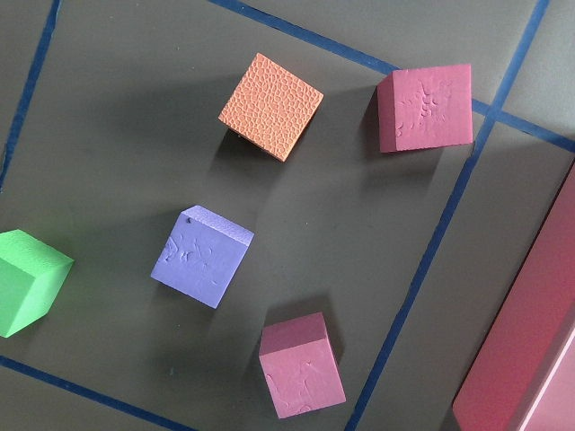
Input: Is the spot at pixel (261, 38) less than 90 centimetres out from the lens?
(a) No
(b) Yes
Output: (b) Yes
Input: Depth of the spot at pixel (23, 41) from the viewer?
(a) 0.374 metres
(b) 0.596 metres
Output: (a) 0.374 metres
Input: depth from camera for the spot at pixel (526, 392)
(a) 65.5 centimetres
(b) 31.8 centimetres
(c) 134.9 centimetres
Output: (b) 31.8 centimetres
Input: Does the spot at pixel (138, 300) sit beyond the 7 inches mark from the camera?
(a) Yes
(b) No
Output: (a) Yes
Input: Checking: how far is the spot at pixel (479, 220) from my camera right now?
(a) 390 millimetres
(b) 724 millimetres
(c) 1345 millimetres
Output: (a) 390 millimetres
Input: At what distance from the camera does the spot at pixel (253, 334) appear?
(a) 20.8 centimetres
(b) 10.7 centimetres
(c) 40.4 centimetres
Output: (c) 40.4 centimetres
